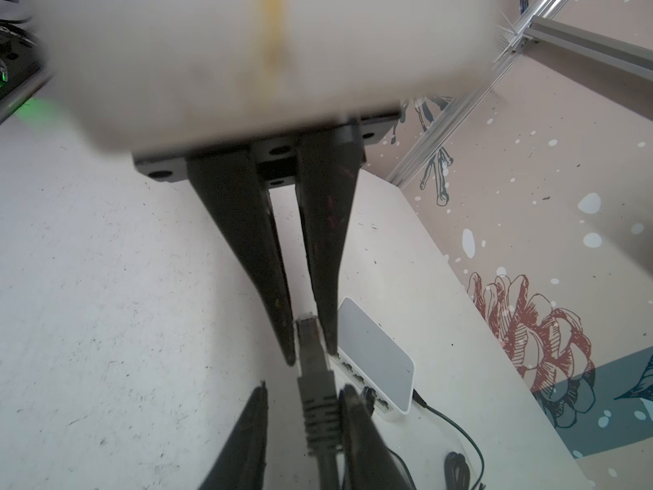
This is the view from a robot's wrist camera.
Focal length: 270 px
- how far away is the spot at [534, 370] from the camera in this shot
Use cm. Round it.
- 52 centimetres
- What's the depth to the spot at [86, 357] (cm)? Round it.
- 16 centimetres
- Distance to the spot at [579, 437] exceeds distance to the spot at [503, 432] by how much (cm)? Round it.
- 9 centimetres
- Is the spot at [593, 288] at a shallower depth than the spot at [117, 352]?
- no
